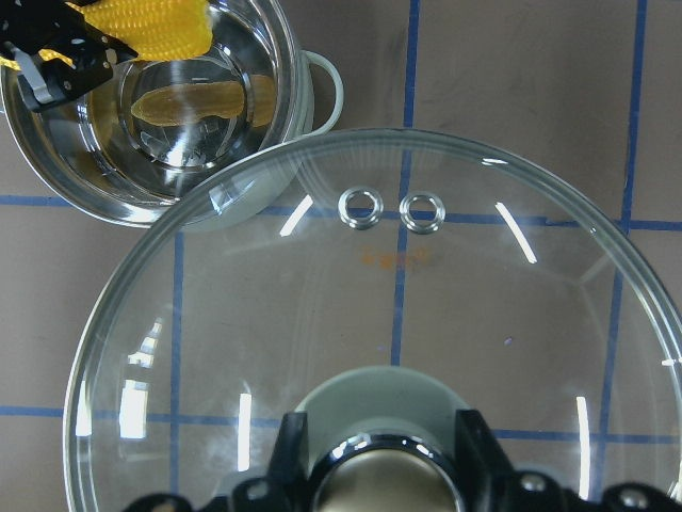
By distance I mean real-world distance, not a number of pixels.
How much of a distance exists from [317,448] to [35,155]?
14.81 inches

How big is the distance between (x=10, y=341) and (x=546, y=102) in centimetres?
63.5

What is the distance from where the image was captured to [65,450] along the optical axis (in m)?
0.18

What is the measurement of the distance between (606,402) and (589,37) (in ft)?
1.26

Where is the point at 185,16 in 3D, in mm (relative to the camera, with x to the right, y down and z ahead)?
(-114, -167, 348)

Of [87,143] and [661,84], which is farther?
[661,84]

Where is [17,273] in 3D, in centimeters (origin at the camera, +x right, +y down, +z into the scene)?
(-36.1, 2.3, 53.7)

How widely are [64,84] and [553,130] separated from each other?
44.4 centimetres

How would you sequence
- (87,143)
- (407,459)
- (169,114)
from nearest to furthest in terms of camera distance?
(407,459) < (87,143) < (169,114)

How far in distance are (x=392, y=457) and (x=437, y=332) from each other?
41.3 centimetres

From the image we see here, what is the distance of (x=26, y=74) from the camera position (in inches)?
10.45

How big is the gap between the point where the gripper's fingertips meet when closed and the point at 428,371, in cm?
38.9

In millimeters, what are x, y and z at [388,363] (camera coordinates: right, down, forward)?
(44, 118, 524)

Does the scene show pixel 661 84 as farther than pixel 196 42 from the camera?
Yes

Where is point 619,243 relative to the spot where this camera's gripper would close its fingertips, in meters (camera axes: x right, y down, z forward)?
(0.097, -0.064, 0.035)

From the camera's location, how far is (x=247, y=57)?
0.46 m

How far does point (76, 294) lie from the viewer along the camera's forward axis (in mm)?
538

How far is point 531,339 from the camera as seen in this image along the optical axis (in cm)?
52.1

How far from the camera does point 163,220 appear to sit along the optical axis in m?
0.20

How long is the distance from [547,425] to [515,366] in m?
0.07

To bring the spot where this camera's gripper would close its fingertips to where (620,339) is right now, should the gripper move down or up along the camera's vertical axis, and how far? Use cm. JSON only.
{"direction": "down", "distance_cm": 2.9}

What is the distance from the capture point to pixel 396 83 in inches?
20.14

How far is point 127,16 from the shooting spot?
32.8 cm

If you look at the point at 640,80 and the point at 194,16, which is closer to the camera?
the point at 194,16

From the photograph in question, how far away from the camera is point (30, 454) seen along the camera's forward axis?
55.6 cm

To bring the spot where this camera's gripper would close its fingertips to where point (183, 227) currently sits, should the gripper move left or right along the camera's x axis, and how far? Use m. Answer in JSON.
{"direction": "left", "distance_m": 0.078}

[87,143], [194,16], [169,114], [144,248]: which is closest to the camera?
[144,248]
